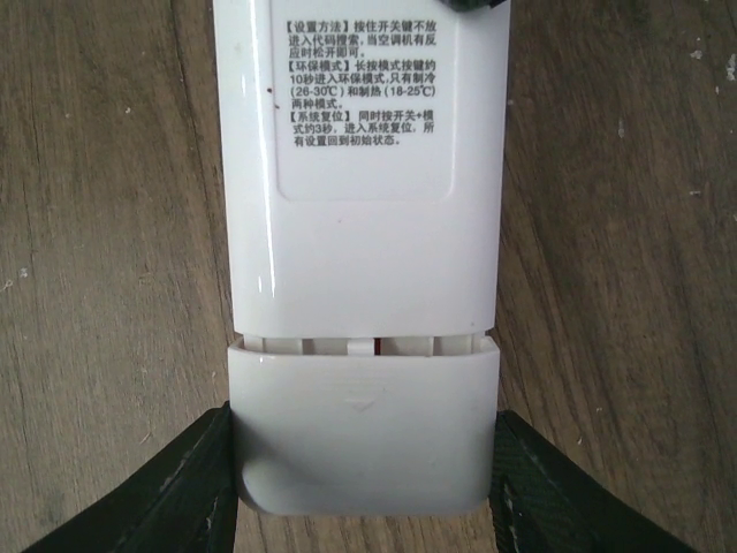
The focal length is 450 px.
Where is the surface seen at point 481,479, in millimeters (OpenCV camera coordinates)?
(23, 40, 88)

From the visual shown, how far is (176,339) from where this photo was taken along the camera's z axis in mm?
211

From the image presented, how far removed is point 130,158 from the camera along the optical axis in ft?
0.718

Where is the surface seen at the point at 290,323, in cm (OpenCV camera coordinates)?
(-1.4, 0.9, 8.3)

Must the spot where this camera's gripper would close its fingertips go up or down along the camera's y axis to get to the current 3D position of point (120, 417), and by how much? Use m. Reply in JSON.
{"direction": "down", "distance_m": 0.031}

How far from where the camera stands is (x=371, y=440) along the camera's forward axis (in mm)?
85

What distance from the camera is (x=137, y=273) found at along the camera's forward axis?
0.213m

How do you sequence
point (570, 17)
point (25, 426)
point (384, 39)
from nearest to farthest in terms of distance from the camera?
point (384, 39), point (25, 426), point (570, 17)

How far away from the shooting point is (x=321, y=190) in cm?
8.0

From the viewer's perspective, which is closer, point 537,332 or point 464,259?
point 464,259

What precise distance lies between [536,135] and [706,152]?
0.298ft

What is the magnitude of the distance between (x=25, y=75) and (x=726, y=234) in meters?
0.362

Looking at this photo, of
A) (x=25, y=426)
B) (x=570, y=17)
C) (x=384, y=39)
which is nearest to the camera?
(x=384, y=39)

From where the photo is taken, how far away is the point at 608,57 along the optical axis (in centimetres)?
23.5

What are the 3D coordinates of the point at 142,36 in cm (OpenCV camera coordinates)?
(-11.4, -12.2, 22.6)

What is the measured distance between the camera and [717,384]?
219 millimetres

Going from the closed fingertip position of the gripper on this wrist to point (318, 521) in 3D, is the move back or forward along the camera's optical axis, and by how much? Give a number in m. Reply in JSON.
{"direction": "forward", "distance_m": 0.109}

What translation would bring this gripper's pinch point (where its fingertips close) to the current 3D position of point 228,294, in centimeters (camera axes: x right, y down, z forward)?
(-6.7, -2.6, 11.9)

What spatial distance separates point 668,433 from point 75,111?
33.1cm

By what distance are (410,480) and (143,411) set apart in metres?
0.166

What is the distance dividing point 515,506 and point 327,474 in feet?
0.115

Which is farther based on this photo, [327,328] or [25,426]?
[25,426]

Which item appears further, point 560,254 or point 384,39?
point 560,254

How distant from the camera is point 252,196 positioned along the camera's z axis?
8.1cm

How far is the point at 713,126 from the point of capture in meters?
0.233

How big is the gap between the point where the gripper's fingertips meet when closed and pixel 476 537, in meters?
0.149

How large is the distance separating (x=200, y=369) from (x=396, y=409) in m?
0.151
